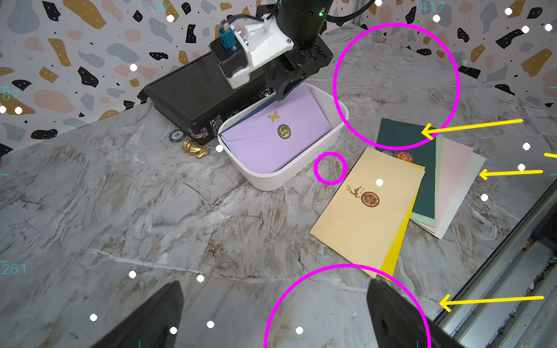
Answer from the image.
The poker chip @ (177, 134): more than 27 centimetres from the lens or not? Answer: yep
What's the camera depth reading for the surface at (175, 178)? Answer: That's 38.3 centimetres.
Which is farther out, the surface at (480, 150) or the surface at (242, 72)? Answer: The surface at (480, 150), I'd say.
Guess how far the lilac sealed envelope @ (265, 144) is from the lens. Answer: 36.1 centimetres or so.
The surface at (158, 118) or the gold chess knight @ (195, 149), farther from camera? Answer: The surface at (158, 118), by depth.
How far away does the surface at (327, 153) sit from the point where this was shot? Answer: I'd estimate 40.9 centimetres.
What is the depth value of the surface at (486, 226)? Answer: That's 32.0 centimetres.
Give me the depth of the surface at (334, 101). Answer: Depth: 39.6 centimetres.
